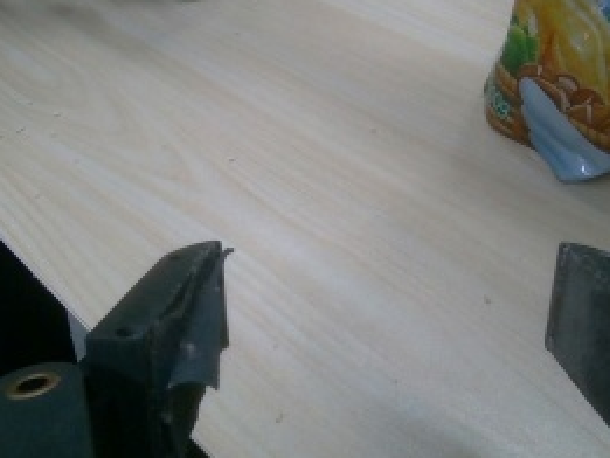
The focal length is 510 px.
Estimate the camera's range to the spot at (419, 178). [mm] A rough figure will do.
I'd say 193 mm.
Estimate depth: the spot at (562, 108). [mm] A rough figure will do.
Looks like 167 mm.
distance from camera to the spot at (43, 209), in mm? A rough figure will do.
Roughly 208 mm.
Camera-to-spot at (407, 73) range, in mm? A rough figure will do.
It's 231 mm away.
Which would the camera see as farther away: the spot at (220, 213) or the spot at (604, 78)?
It's the spot at (220, 213).
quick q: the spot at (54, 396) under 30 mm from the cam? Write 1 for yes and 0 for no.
0
